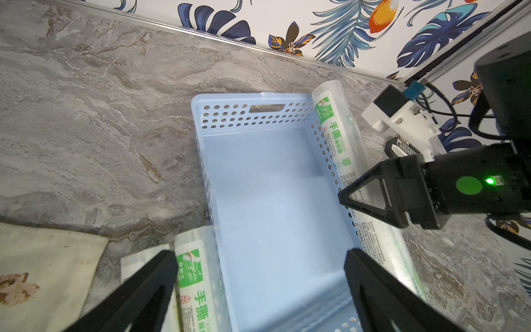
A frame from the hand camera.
In the left-right direction, how far is the stained white cloth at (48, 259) from the fingers? Tell me briefly.
Answer: Should be 0.221 m left.
